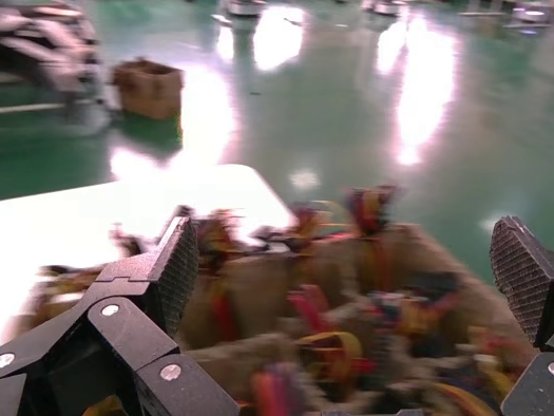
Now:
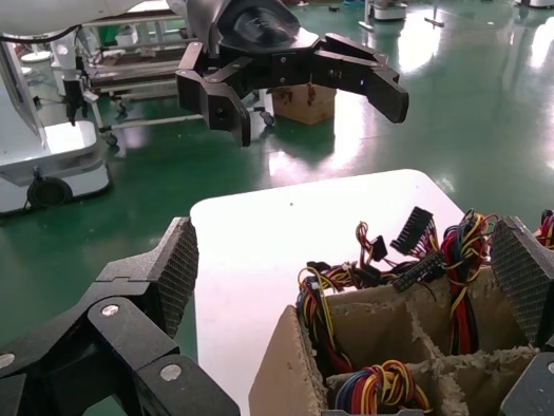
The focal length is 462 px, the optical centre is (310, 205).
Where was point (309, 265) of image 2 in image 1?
[43, 268]
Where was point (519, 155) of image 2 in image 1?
[362, 151]
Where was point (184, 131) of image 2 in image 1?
[9, 124]
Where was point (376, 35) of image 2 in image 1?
[233, 29]
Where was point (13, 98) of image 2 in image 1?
out of view
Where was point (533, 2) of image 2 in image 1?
[379, 9]
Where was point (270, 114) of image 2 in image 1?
[115, 107]
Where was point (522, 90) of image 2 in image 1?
[370, 90]
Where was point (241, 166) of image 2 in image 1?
[76, 162]
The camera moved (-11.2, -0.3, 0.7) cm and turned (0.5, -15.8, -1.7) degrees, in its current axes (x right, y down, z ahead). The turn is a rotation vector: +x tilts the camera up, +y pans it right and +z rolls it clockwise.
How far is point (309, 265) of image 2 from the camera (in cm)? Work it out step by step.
Match in image 1: (43, 268)
Lens distortion: small
Corrected for the turn = (43, 268) rotated by (-0.5, 15.8, 1.7) degrees = (191, 260)
Parallax in x = 191 - 309 = -118 px
Pixels from centre = 191 - 310 = -119 px
Depth = (focal length * move right - pixels from centre * move ahead) / parallax = (462 * (-11.2) - (-119) * 0.7) / (-118) = (-5174.4 - (-83.3)) / (-118) = -5091.1 / (-118) = 43.1 cm
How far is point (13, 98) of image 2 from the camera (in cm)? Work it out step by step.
Match in image 1: out of view, so can't triangulate
Depth by eye: about 196.5 cm
